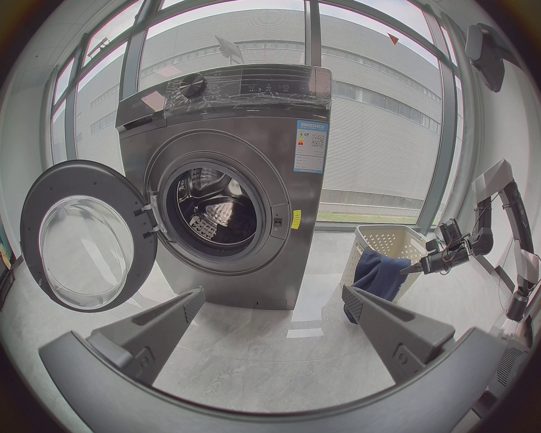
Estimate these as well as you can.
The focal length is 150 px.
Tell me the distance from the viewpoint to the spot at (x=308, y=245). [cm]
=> 40.9 centimeters or so.
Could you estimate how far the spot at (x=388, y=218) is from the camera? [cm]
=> Close to 125.7 centimeters.
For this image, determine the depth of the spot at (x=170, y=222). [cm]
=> It's roughly 40.9 centimeters from the lens.
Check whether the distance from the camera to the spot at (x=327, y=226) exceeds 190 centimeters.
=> No
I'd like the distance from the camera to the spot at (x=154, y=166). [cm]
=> It's roughly 32.9 centimeters from the lens.
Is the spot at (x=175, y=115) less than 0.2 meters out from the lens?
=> No
